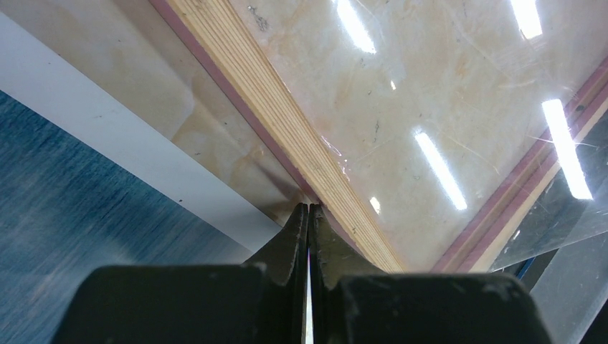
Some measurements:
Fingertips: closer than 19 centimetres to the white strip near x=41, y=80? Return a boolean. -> true
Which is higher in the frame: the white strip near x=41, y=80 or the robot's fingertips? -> the white strip near x=41, y=80
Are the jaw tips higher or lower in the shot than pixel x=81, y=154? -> lower
